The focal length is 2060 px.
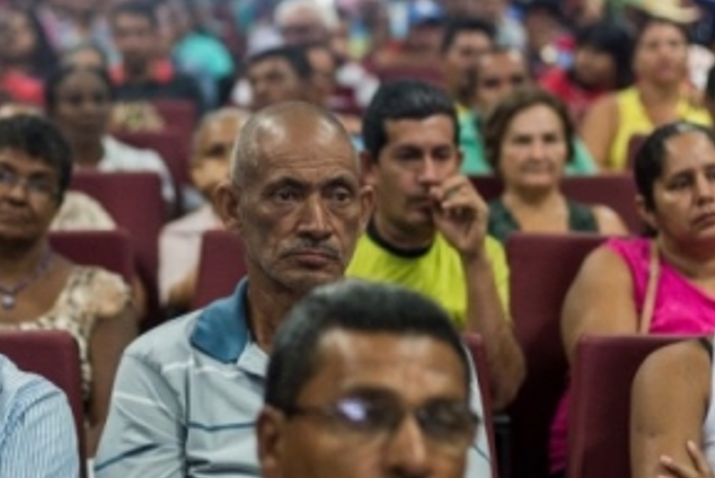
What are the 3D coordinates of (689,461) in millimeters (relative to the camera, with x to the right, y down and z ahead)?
(418, 281, 2609)

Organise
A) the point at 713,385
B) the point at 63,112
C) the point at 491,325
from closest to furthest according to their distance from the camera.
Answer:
1. the point at 713,385
2. the point at 491,325
3. the point at 63,112

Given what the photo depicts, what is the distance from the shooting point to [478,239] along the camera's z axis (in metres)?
3.71

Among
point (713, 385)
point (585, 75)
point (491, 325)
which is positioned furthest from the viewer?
point (585, 75)

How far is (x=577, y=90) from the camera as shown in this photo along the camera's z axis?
818 cm

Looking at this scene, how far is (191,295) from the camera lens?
176 inches

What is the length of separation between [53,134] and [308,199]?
1537 mm

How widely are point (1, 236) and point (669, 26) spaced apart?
3.13 meters

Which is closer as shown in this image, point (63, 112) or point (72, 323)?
point (72, 323)

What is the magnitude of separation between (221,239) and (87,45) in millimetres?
3131

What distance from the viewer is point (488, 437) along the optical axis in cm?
280

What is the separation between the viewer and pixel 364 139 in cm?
411

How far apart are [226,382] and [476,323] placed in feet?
3.61

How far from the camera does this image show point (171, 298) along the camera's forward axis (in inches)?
179

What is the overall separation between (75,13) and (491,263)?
9.47 meters

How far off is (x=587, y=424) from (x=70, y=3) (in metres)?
10.6

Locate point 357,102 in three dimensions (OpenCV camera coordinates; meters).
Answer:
(0.00, -0.62, 9.38)

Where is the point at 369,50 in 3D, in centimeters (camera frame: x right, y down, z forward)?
(8, -118, 1291)

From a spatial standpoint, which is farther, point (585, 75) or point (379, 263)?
point (585, 75)

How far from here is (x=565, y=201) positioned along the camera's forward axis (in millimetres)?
4735

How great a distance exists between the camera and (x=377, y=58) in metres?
12.0

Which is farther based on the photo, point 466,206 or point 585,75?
point 585,75

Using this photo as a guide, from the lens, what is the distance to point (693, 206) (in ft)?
12.3
